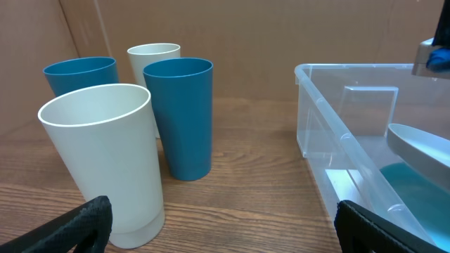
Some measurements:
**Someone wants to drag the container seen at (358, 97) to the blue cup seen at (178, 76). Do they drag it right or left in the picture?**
Left

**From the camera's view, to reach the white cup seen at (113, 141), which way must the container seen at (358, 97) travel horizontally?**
Left

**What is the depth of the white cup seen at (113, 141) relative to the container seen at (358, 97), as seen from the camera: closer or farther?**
Closer

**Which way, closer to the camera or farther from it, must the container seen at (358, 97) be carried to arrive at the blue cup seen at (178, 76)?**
Closer

